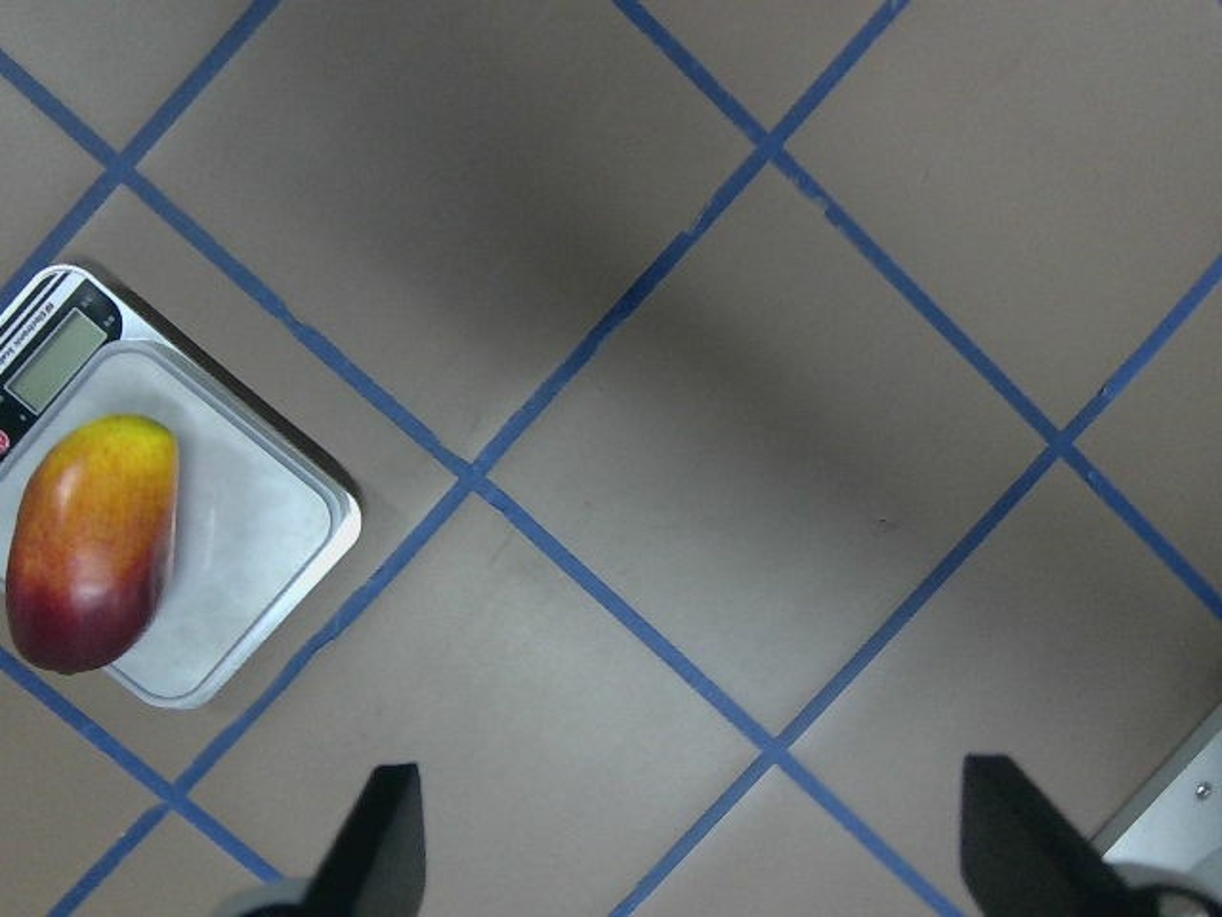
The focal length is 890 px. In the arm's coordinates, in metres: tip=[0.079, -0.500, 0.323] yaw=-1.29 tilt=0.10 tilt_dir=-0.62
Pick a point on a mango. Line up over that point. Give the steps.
Mango: pixel (90, 554)
Spot straight below the gripper: (595, 534)
Offset right in the image ≈ -0.224 m
Offset up in the image ≈ 0.009 m, ignoring height (the point only appears below the landing spot because of the viewpoint)
Image right, in the arm's axes = (cos(yaw), sin(yaw)) = (cos(-1.29), sin(-1.29)) = (0.277, -0.961)
Image up, in the arm's axes = (-sin(yaw), cos(yaw)) = (0.961, 0.277)
Move = offset right × image right + offset up × image up = -0.224 × (0.277, -0.961) + 0.009 × (0.961, 0.277) = (-0.053, 0.218) m
Target = tip + move = (0.079, -0.500) + (-0.053, 0.218) = (0.026, -0.282) m
Length of the move = √((-0.053)² + 0.218²) = 0.224 m
Lined up before the move (within 0.02 m)? 0.224 ≥ 0.02, so no
